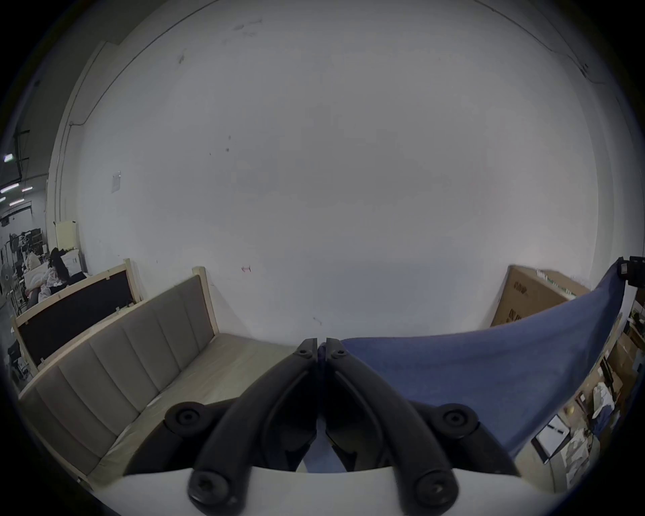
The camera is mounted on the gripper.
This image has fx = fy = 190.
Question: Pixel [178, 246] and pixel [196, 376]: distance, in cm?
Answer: About 68.5 cm, straight-line.

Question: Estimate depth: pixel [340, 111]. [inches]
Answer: I'd estimate 23.2 in.

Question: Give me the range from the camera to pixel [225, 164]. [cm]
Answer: Looks like 71.0 cm.

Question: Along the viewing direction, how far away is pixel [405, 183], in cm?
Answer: Around 62.8 cm.

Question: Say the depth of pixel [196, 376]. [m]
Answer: It's roughly 0.601 m from the lens.

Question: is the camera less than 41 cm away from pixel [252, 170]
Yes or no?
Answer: No.

